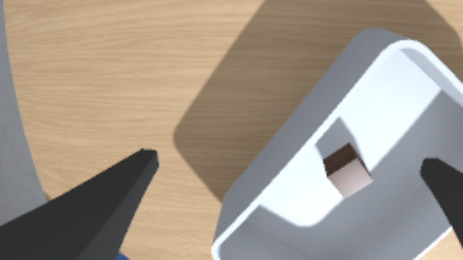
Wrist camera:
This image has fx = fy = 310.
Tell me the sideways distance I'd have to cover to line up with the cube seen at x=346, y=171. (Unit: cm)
right by 4.2 cm

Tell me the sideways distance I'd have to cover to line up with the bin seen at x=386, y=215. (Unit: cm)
right by 8.9 cm

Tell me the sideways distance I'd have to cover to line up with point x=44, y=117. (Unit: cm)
left by 20.1 cm

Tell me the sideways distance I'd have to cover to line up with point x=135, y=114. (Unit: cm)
left by 10.7 cm

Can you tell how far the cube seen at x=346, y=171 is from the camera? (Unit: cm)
19.6 cm

